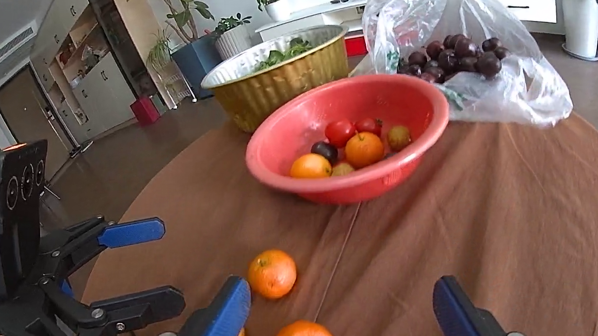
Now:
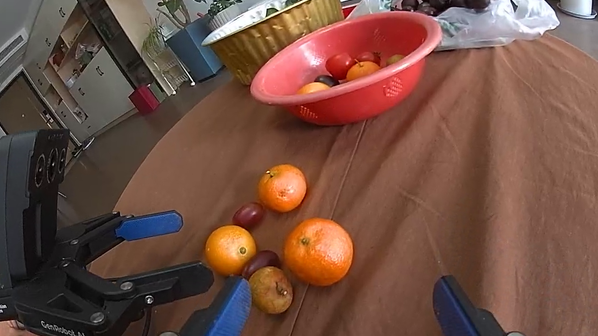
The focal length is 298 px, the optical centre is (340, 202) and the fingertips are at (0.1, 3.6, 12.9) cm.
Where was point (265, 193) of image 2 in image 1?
[254, 280]
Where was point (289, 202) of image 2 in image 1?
[278, 292]
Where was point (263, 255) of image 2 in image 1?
out of view
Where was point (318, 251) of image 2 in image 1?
out of view
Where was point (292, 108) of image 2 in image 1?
[287, 191]
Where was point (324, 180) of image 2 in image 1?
[315, 267]
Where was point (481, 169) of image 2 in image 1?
[471, 277]
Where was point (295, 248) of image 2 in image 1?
out of view
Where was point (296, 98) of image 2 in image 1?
[292, 184]
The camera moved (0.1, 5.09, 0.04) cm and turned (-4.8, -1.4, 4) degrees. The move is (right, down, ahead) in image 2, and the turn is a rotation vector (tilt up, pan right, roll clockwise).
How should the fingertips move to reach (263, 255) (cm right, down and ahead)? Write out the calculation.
Match in image 1: out of view, so can't triangulate
Estimated depth ≈ 18.6 cm
Right of the camera ≈ -5.0 cm
Down from the camera ≈ 3.4 cm
From the fingertips = (right, down, depth) − fingertips = (-5.0, 3.4, 18.6) − (0.1, 3.6, 12.9) = (-5.1, -0.2, 5.7) cm
Between the fingers? no
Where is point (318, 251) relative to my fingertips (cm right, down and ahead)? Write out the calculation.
Match in image 1: out of view, so can't triangulate
Estimated depth ≈ 15.8 cm
Right of the camera = (x − centre x) × depth / focal length = (318 − 340) × 15.8 / 298 = -1.2 cm
Down from the camera = (y − centre y) × depth / focal length = (251 − 202) × 15.8 / 298 = 2.6 cm
From the fingertips = (right, down, depth) − fingertips = (-1.2, 2.6, 15.8) − (0.1, 3.6, 12.9) = (-1.3, -1.0, 2.9) cm
Between the fingers? no
